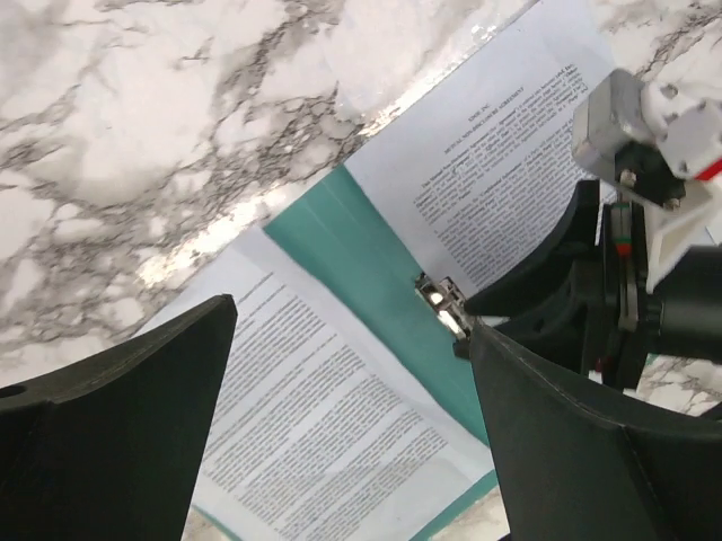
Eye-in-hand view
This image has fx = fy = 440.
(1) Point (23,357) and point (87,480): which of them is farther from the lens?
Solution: point (23,357)
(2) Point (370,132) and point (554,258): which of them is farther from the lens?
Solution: point (370,132)
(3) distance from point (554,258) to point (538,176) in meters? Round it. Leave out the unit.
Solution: 0.13
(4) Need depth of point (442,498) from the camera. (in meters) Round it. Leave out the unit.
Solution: 0.40
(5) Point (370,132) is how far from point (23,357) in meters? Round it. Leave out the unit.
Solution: 0.31
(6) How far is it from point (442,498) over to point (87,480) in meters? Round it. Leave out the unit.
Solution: 0.38
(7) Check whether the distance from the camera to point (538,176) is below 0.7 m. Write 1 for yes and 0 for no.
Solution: 1
